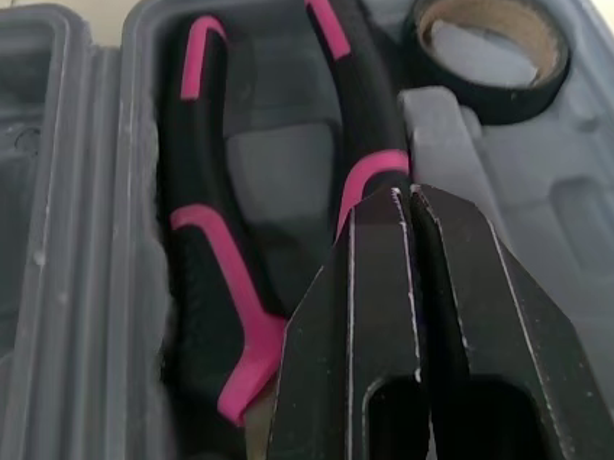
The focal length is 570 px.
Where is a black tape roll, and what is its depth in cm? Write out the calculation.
Position in the image: (474, 6)
Opposite edges: (417, 54), (568, 54)
Size in the image = 568 - 417 = 151 px
True size ≈ 3.8 cm
Distance = focal length · true size / size in the image = 570 · 3.8 / 151 = 14.3 cm
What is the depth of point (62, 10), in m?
0.141
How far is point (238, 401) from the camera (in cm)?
9.6
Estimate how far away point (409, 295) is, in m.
0.063
